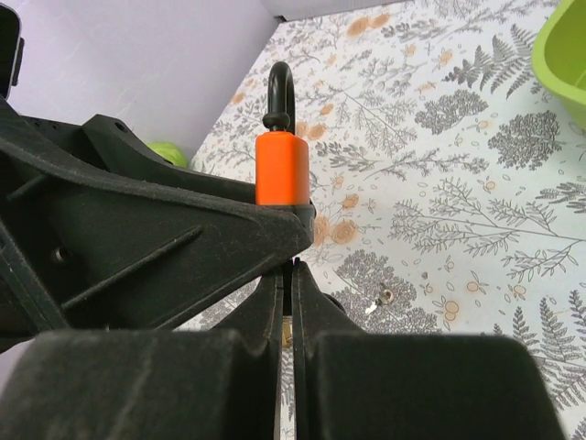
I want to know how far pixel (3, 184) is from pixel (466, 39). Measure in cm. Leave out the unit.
47.3
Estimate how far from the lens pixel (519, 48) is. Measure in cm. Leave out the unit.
37.1
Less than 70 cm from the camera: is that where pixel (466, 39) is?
yes
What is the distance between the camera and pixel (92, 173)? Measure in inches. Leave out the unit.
4.4
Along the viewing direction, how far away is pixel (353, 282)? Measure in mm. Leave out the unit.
366
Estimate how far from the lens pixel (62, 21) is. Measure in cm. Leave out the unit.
55.9
